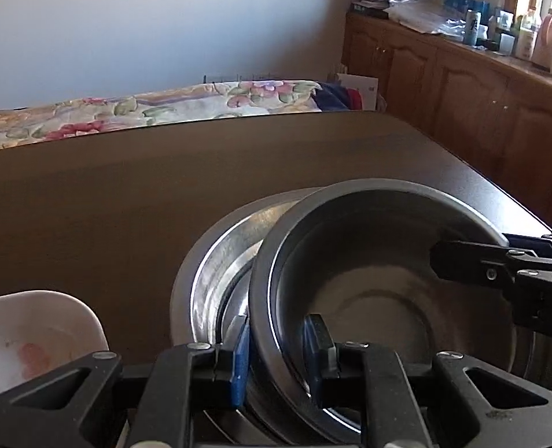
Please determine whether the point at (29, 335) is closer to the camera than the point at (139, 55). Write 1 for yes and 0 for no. 1
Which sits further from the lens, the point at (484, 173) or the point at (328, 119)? the point at (484, 173)
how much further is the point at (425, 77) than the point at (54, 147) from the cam roughly 1.25 meters
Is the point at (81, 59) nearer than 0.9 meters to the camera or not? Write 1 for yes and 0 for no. 0
